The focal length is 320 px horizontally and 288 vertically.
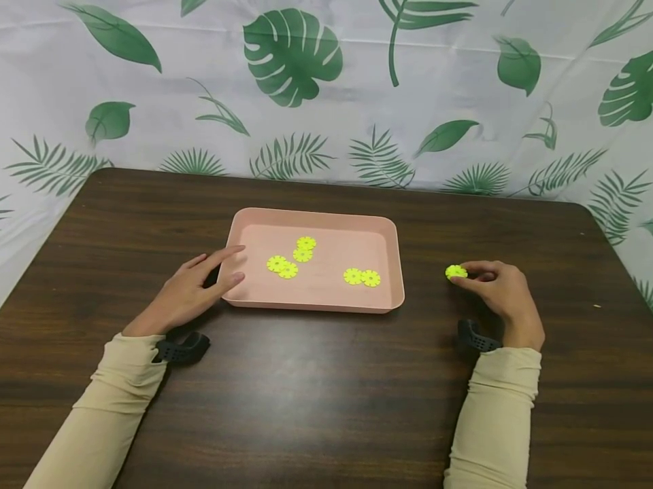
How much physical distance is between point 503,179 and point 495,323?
1.228 ft

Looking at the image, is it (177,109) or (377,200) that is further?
(377,200)

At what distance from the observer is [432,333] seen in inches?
19.22

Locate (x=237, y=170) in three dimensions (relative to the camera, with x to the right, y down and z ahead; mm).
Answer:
(-178, -163, 650)

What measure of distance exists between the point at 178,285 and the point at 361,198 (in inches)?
15.76

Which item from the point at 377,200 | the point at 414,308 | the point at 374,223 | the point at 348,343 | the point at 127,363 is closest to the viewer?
the point at 127,363

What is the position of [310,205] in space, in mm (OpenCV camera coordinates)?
(-30, -85, 633)

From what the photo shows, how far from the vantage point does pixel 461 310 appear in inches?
20.58

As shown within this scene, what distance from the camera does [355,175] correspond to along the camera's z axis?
670mm

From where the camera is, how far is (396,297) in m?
0.516

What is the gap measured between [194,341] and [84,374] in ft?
0.431

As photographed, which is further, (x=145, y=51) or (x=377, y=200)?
(x=377, y=200)

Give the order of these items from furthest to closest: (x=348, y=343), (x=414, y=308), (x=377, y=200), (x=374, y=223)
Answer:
(x=377, y=200) > (x=374, y=223) > (x=414, y=308) > (x=348, y=343)

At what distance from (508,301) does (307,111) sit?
45.8 cm

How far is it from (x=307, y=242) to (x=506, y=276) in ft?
1.025

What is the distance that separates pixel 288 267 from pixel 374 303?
0.150m

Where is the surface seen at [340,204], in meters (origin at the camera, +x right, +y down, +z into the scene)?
(0.028, -0.087, 0.644)

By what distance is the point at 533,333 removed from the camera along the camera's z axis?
0.415 metres

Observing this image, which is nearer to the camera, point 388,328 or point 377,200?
point 388,328

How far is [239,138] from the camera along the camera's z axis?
595 mm

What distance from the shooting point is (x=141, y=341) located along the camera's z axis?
38.0cm

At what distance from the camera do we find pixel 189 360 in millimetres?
428

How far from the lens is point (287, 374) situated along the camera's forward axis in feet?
1.436
